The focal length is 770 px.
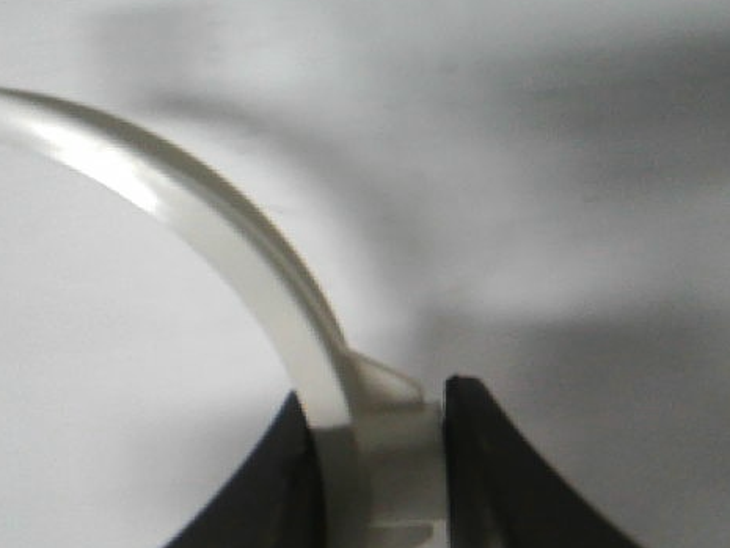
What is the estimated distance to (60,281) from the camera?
0.161 meters

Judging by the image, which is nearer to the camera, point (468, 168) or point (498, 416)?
point (498, 416)

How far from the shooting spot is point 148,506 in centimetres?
16.7

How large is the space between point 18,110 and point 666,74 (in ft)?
0.360

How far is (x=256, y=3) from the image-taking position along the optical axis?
148 mm

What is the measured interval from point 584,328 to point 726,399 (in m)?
0.029

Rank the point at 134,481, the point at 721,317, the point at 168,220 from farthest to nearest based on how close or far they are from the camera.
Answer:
the point at 134,481
the point at 721,317
the point at 168,220

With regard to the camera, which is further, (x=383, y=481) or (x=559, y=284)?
(x=559, y=284)

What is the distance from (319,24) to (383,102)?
0.020 m

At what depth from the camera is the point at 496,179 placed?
147mm

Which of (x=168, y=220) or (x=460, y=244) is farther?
(x=460, y=244)

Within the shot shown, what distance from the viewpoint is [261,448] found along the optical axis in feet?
0.313

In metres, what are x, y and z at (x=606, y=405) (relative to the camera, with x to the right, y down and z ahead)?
(0.047, 0.025, 0.151)

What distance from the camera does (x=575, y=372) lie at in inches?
5.95

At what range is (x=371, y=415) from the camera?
0.107m

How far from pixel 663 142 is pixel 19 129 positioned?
109 mm

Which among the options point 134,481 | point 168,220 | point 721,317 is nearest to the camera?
point 168,220

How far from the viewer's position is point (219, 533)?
0.078 meters

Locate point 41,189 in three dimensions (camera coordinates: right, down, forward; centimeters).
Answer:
(-6.6, -1.7, 15.9)

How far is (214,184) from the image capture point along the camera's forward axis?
0.334 ft

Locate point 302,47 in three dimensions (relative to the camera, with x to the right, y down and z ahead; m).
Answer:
(-0.012, -0.044, 0.148)

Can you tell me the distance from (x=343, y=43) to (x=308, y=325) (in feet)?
0.231

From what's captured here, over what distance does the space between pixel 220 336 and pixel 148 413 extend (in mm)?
23
